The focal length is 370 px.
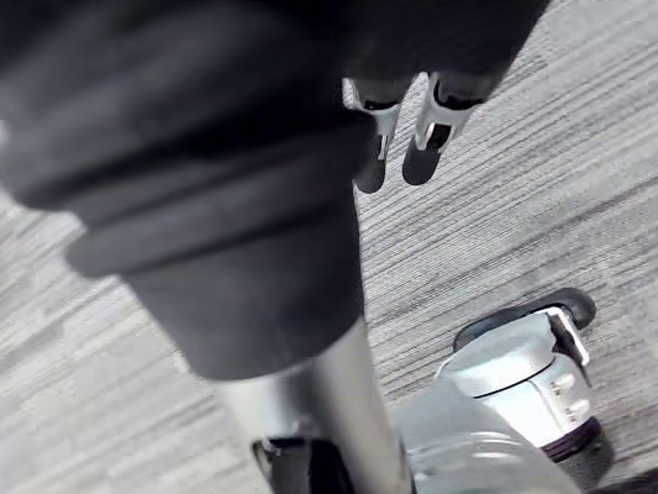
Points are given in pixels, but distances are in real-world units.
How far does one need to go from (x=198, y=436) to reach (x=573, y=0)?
85.5 centimetres

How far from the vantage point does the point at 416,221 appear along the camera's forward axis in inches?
21.28

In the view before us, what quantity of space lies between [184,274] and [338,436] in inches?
2.21

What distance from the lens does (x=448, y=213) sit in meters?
0.53

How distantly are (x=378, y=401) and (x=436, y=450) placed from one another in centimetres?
9.9

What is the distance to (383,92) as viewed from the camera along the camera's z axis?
11.7cm

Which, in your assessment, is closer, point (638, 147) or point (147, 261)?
point (147, 261)

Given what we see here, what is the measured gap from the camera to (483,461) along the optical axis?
0.15 metres

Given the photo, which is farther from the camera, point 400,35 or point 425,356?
point 425,356

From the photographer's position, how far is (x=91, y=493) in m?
0.69

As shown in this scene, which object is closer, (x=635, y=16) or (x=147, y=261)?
(x=147, y=261)

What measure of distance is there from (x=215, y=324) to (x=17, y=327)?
0.99 m

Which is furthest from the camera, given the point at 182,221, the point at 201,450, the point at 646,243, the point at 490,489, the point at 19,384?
the point at 19,384

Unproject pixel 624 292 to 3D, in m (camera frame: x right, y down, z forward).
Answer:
(0.360, 0.056, 0.457)

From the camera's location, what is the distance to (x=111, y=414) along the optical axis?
0.69 metres

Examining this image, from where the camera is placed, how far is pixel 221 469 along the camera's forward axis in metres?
0.61

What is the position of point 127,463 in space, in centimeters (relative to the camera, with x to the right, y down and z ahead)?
(-38.1, 41.0, 66.9)

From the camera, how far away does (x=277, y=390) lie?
0.08 meters

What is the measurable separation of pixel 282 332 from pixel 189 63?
0.159 ft

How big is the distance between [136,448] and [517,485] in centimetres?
74.6

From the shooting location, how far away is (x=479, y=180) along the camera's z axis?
51.9 cm

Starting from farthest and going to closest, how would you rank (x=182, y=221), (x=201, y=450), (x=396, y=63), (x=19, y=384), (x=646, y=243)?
(x=19, y=384) → (x=201, y=450) → (x=646, y=243) → (x=396, y=63) → (x=182, y=221)

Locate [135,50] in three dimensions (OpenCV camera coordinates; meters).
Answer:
(-0.026, -0.026, 0.051)
